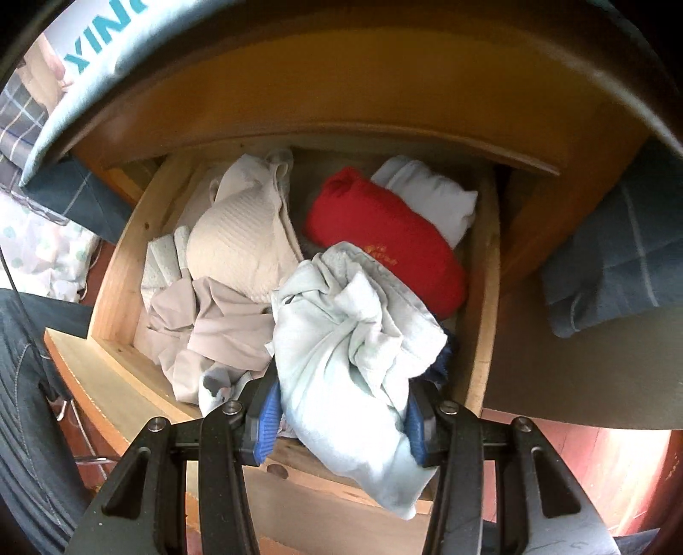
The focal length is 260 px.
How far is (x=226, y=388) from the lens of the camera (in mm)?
164

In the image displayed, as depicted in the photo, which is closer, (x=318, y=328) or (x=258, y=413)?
(x=258, y=413)

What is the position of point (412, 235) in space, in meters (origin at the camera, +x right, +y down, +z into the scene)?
(0.049, -0.037, 0.171)

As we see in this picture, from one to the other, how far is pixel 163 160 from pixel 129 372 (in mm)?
259

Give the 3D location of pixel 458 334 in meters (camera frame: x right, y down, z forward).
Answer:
(0.090, 0.034, 0.184)

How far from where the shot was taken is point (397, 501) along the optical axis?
0.068 meters

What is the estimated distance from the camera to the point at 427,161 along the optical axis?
0.738 feet

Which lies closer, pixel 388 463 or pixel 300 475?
pixel 388 463

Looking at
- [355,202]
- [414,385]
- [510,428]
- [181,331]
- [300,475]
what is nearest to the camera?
[510,428]

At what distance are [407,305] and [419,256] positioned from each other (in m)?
0.089

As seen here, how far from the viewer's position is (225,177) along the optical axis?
0.232m

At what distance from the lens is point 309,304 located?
10.1 centimetres

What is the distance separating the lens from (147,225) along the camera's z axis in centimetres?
25.2

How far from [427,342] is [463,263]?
0.144 m

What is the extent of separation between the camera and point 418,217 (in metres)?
0.179

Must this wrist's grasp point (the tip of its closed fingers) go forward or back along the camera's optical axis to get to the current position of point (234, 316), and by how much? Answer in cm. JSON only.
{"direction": "forward", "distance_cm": 6.1}

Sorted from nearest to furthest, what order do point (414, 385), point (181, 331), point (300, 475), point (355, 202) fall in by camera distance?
1. point (414, 385)
2. point (300, 475)
3. point (355, 202)
4. point (181, 331)

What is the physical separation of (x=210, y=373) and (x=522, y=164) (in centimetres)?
22.4

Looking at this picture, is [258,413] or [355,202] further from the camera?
[355,202]

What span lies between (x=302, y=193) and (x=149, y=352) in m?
0.263

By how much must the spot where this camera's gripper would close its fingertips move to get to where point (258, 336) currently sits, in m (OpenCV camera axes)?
(-0.061, -0.003, 0.054)

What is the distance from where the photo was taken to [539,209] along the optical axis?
12.0 cm

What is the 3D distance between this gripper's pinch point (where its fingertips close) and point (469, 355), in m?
0.085

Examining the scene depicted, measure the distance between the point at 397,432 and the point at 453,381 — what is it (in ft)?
0.347

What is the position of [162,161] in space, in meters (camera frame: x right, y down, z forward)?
(-0.231, -0.167, 0.252)

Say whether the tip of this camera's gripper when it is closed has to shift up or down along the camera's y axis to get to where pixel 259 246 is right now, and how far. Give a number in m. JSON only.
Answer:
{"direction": "up", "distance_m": 0.070}

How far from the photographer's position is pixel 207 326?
18.1 cm
